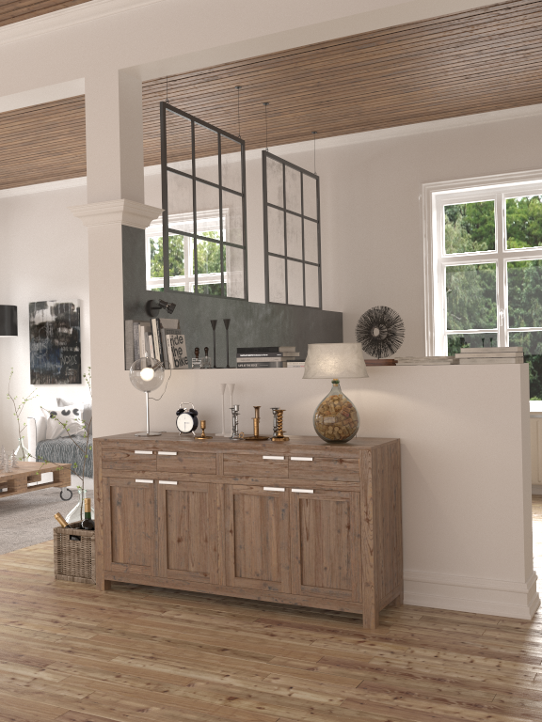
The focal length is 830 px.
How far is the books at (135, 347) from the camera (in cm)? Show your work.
Edge pixels: (126, 319), (127, 370)
True span: about 28.3 cm
Span in pixels = sqrt((127 - 126)^2 + (370 - 319)^2) = 51 px
Distance = focal length * true span / span in pixels = 830 * 28.3 / 51 = 460.6 cm
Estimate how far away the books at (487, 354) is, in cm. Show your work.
Edge pixels: (455, 353), (523, 353)
True span: about 30.2 cm
Span in pixels = 523 - 455 = 68 px
Distance = focal length * true span / span in pixels = 830 * 30.2 / 68 = 368.6 cm
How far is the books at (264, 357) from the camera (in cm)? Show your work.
Edge pixels: (237, 358), (299, 356)
True span: about 31.7 cm
Span in pixels = sqrt((299 - 237)^2 + (358 - 356)^2) = 62 px
Distance = focal length * true span / span in pixels = 830 * 31.7 / 62 = 424.4 cm
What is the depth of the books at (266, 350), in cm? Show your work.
Edge pixels: (236, 351), (295, 349)
True span: about 30.1 cm
Span in pixels = sqrt((295 - 236)^2 + (351 - 349)^2) = 59 px
Distance = focal length * true span / span in pixels = 830 * 30.1 / 59 = 423.4 cm
